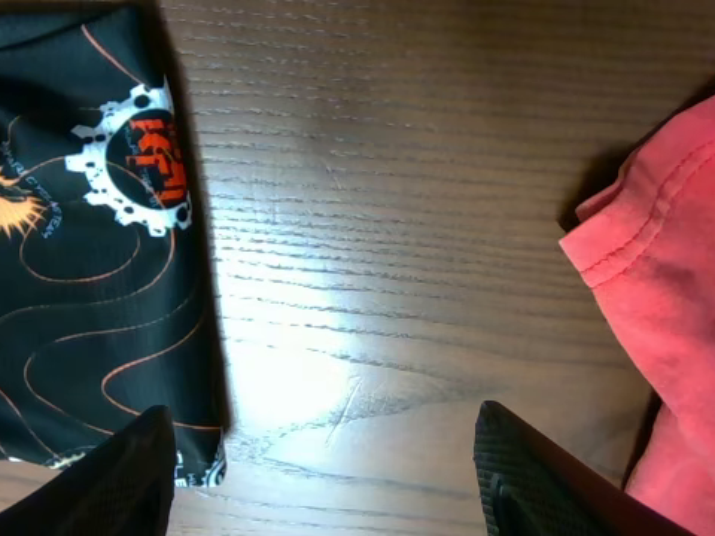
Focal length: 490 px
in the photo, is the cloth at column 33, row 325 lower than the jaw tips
No.

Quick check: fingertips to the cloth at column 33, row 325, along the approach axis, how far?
Something like 72 millimeters.

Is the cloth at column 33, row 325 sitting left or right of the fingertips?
Left.

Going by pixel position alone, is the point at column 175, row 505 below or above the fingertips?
In the image, the point at column 175, row 505 is below the fingertips.

